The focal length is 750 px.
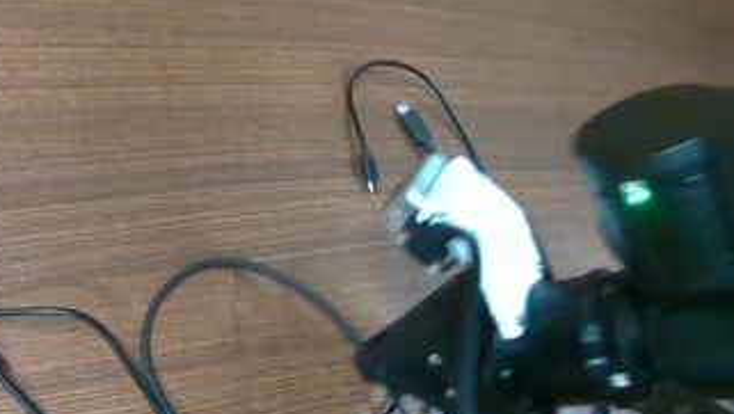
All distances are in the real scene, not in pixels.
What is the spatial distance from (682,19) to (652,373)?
1.731ft

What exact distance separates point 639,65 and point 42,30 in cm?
50.1

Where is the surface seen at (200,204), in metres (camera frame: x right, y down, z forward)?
(-0.094, -0.002, 0.411)

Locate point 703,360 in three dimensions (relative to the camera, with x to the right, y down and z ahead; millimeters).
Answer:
(124, 56, 292)

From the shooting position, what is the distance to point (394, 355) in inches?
14.94

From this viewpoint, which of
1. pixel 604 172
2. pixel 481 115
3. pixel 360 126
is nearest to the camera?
pixel 604 172

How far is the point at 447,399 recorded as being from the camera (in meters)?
0.368

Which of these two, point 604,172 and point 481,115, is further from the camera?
point 481,115

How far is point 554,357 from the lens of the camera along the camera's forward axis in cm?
32.1

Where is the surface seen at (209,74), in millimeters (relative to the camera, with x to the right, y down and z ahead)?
(-97, -81, 443)

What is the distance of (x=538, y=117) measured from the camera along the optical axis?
57.8 cm

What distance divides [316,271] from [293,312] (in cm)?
2.9

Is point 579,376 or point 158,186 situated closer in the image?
point 579,376

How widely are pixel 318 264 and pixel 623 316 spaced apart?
0.183 meters

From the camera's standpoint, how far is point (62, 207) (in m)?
0.371

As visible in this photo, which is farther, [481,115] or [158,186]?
[481,115]

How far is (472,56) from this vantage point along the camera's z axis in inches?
22.27

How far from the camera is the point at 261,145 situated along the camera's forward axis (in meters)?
0.445

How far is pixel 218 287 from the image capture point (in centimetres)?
40.0

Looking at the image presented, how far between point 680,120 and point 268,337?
23.6 centimetres

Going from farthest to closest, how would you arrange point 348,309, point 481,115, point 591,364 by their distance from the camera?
point 481,115 > point 348,309 > point 591,364

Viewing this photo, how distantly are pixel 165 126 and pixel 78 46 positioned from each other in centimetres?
6.8

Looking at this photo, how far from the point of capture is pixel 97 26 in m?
0.416
